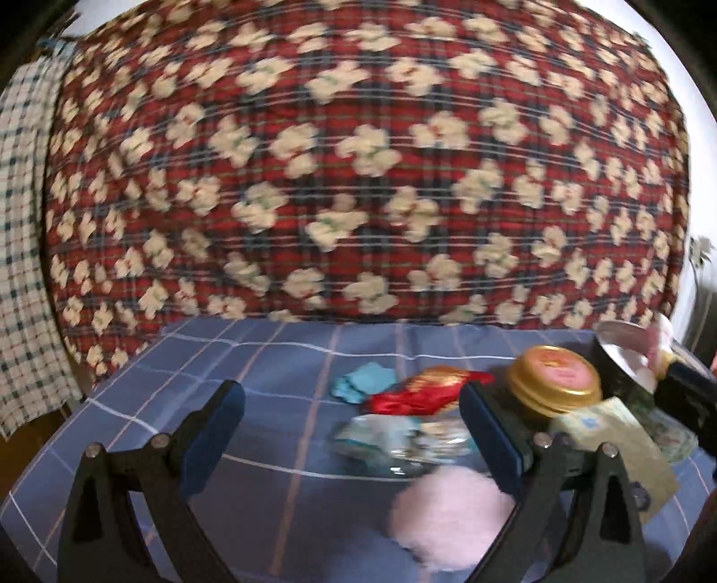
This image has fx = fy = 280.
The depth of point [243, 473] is 17.3 cm.
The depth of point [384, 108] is 28.9 cm.
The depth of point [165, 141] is 30.5 cm.
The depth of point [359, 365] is 32.8 cm.
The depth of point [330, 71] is 27.3 cm.
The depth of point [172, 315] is 46.3 cm.
